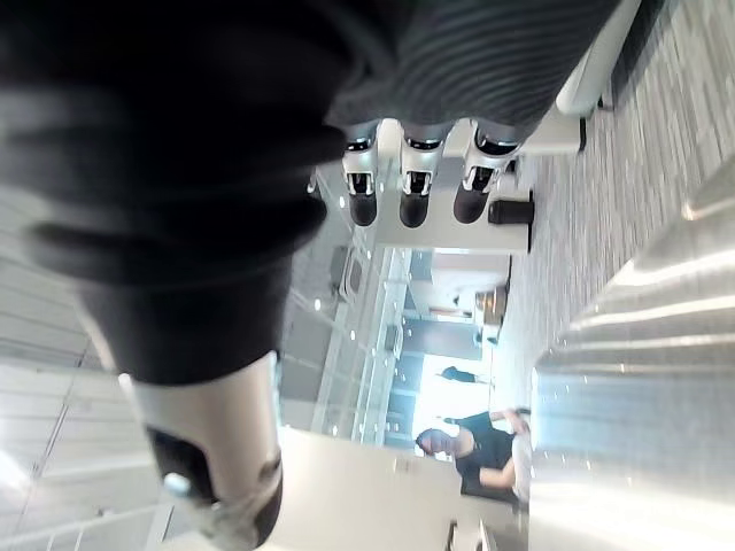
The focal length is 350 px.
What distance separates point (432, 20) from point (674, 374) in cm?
25.8

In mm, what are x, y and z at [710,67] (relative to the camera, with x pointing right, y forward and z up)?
(925, 879, 585)

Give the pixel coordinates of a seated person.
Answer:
(482, 442)

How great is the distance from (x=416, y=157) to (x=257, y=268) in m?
0.106

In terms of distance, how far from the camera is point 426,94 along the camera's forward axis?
0.255 ft

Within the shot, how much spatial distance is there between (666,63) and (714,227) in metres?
1.346

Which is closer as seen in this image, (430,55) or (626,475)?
(430,55)

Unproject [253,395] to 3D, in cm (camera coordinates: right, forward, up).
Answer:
(-2.2, 7.4, -2.2)

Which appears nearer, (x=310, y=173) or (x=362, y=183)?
(x=310, y=173)

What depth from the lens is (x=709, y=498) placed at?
17.1 cm

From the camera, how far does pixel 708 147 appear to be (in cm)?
89.8

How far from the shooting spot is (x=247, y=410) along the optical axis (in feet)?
0.242

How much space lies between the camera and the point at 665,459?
0.697 feet

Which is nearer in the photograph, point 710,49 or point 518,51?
point 518,51

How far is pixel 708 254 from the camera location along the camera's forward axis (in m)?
0.196

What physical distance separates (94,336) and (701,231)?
0.964 feet

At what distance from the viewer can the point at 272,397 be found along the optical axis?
0.079 meters

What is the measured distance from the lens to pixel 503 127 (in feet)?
0.330
